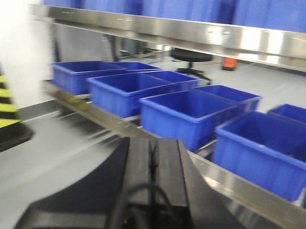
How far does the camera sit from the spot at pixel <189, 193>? Its depth is about 0.083 m.
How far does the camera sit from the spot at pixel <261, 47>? Its depth is about 0.726 m.
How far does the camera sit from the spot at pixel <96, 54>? Its depth is about 2.278 m.
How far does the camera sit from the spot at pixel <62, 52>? Its depth is about 2.070 m.
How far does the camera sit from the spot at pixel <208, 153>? Its depth is about 1.043 m.
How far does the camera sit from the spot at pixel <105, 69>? Its depth is about 2.027 m.
